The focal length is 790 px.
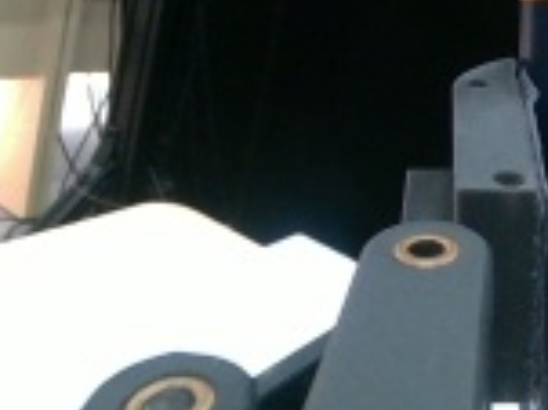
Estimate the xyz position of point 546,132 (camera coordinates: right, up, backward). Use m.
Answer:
(0.036, 0.009, -0.099)

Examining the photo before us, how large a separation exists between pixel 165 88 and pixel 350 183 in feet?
1.26

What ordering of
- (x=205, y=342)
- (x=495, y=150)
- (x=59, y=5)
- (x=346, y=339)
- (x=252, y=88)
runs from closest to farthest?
(x=346, y=339)
(x=495, y=150)
(x=205, y=342)
(x=252, y=88)
(x=59, y=5)

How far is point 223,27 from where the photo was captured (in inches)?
53.46

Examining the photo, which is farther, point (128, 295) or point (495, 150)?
point (128, 295)

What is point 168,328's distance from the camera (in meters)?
0.38

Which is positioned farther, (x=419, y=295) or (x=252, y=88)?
(x=252, y=88)

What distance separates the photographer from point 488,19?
1062mm

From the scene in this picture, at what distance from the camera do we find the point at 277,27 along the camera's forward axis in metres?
1.29

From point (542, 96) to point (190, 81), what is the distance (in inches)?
52.98

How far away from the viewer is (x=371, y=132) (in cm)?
121.9

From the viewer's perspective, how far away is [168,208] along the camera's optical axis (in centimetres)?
53.0

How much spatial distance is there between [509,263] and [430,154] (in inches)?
43.63

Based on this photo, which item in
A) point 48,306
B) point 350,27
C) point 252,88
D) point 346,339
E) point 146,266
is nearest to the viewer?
point 346,339

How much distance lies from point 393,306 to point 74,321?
0.36 metres

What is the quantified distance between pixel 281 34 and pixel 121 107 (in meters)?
0.34

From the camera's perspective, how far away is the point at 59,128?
1859mm

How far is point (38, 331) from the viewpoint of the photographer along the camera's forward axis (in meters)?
0.40

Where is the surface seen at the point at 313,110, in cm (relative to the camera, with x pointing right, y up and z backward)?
(6.6, 15.1, -128.1)

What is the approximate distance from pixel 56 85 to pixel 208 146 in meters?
0.52

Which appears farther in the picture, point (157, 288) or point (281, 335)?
point (157, 288)

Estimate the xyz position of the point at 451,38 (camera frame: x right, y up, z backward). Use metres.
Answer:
(0.253, 0.240, -1.103)

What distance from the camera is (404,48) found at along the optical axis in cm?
115.5
